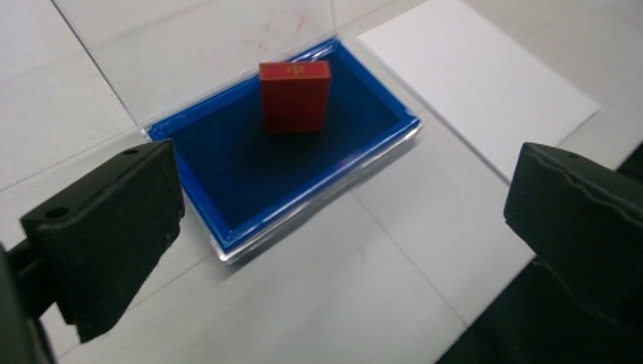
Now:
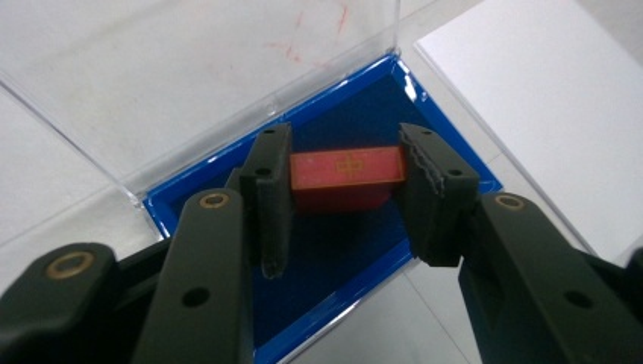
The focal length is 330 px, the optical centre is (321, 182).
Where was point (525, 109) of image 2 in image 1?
[442, 79]
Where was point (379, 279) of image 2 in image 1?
[327, 183]
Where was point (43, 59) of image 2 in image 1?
[77, 53]
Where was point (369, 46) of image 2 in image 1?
[321, 41]
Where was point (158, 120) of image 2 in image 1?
[161, 90]
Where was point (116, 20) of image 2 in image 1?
[132, 27]
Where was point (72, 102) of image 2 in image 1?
[96, 79]
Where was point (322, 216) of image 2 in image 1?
[282, 141]
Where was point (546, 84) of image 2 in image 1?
[458, 62]
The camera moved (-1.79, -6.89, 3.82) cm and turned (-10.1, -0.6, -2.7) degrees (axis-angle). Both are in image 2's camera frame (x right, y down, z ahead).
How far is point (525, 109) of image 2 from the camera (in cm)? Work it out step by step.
Match in image 1: (442, 79)
Lens distortion: small
Corrected for the turn = (442, 79) rotated by (10.1, 0.6, 2.7) degrees = (462, 17)
Shift in y = 17 - 109 = -92 px
Pixels from centre = 17 - 182 = -165 px
Depth = (focal length × move down - pixels from centre × move ahead) / shift = (330 × (-6.89) - (-165) × 3.82) / (-92) = (-2273.7 - (-630.3)) / (-92) = -1643.4 / (-92) = 17.9 cm
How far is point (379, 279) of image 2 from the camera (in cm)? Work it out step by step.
Match in image 1: (327, 183)
Lens distortion: small
Corrected for the turn = (327, 183) rotated by (10.1, 0.6, 2.7) degrees = (332, 125)
Shift in y = 125 - 279 = -154 px
Pixels from centre = 125 - 182 = -57 px
Depth = (focal length × move down - pixels from centre × move ahead) / shift = (330 × (-6.89) - (-57) × 3.82) / (-154) = (-2273.7 - (-217.74)) / (-154) = -2055.96 / (-154) = 13.4 cm
